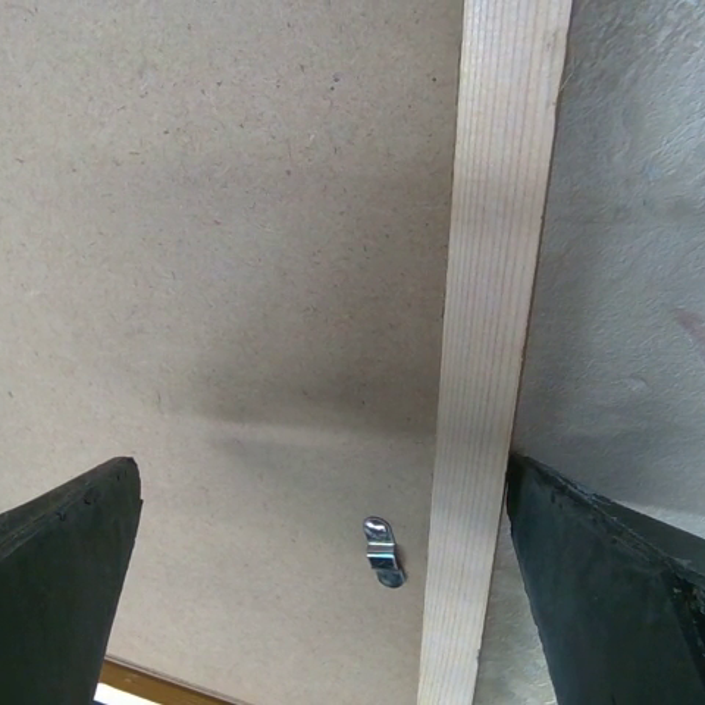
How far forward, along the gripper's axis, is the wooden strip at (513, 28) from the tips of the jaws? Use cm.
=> approximately 2.3 centimetres
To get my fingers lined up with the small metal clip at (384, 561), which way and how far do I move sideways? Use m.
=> right 0.017 metres
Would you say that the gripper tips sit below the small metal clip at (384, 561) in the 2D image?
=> no
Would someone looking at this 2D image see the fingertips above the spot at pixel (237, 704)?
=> yes
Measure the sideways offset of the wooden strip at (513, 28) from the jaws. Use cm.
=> right 3.1 centimetres
